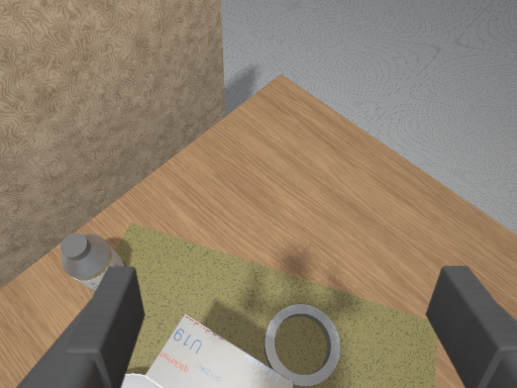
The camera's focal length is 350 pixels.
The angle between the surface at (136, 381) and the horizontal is 52 deg.
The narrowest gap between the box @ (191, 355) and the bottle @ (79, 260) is 5.5 in.
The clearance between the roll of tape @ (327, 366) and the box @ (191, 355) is 0.3 in.
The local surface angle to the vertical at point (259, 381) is 90 deg.
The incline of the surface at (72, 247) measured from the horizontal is 0 deg.
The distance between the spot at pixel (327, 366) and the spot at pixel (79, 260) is 13.4 in.
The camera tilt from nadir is 29 deg.
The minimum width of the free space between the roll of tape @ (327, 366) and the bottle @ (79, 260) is 8.6 in.
